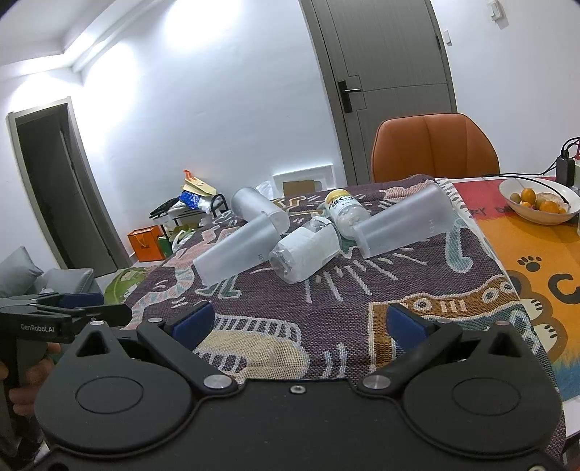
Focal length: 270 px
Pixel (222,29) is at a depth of 59.9 in.
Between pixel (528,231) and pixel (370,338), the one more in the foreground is pixel (370,338).
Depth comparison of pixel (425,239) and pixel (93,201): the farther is pixel (93,201).
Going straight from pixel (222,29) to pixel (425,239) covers 81.9 in.
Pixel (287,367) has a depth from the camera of 10.9 in.
